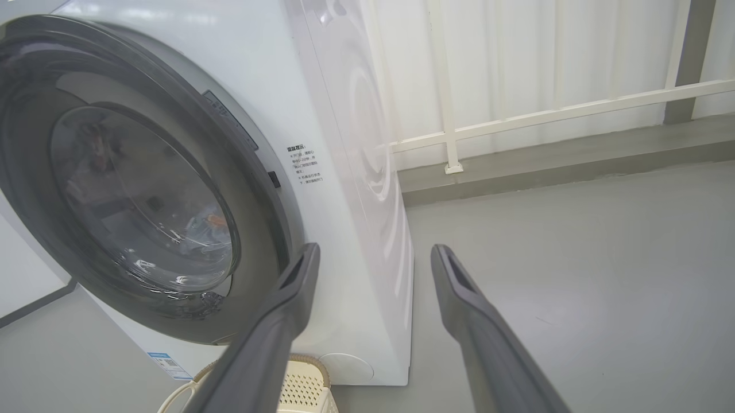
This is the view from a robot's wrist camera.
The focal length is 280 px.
Query: Need the closer of the spot at (254, 128) and the spot at (553, 88) to the camera.
Result: The closer one is the spot at (254, 128).
Query: Roughly how far is the spot at (487, 254) from the spot at (254, 128) in the actual scene?
Result: 74.1 cm or so.
Query: What is the depth value of the spot at (72, 299)?
Result: 133.6 cm.
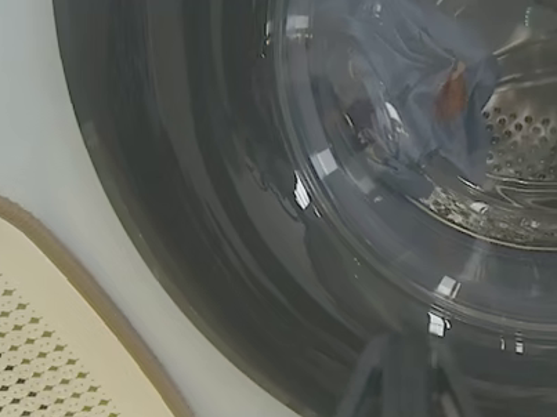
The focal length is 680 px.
Query: Need the closer of the spot at (143, 374) and the spot at (167, 71) to the camera.
Result: The closer one is the spot at (167, 71).
Query: Roughly how far is the spot at (167, 71) from the spot at (143, 374) in the actual scene?
Result: 23.0 cm or so.
Query: What is the depth value of the spot at (20, 343)?
Result: 50.7 cm.
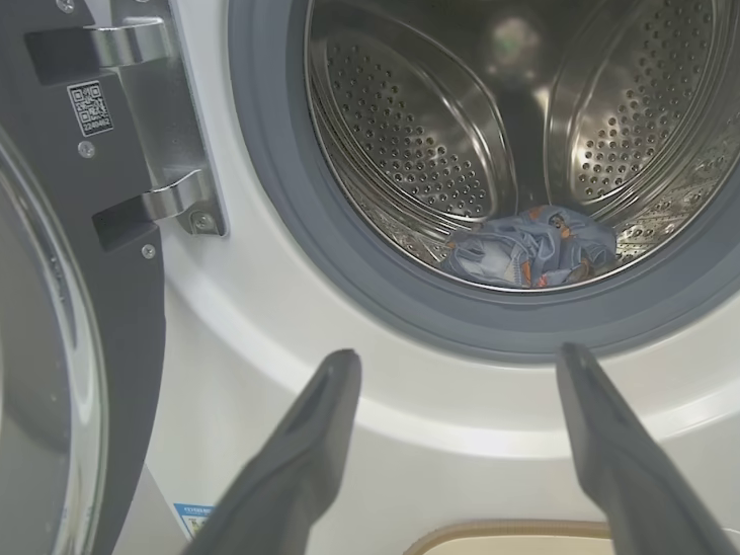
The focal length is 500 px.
Query: Need the closer of the spot at (545, 51) and the spot at (200, 61) to the camera.
Result: The closer one is the spot at (200, 61).
Query: Roughly how far is the spot at (545, 51) from the spot at (502, 314) in the actual scene?
Result: 37.0 cm or so.
Query: What is the depth value of the spot at (520, 131)?
Result: 60.0 cm.
